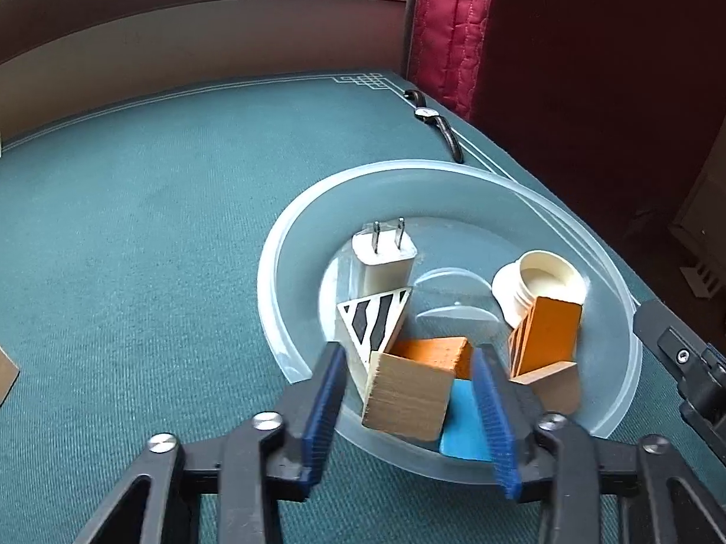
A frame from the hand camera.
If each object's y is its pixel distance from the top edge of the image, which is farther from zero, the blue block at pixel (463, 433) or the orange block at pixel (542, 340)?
The blue block.

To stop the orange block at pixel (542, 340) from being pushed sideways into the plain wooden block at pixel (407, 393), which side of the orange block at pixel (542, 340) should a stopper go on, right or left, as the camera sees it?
Left.

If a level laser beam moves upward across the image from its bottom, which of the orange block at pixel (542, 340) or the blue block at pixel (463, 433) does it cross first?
The blue block.

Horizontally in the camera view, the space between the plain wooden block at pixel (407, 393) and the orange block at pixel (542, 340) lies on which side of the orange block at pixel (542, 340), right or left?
Left.

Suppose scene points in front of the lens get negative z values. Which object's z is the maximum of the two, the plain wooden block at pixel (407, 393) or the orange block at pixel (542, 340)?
The plain wooden block.

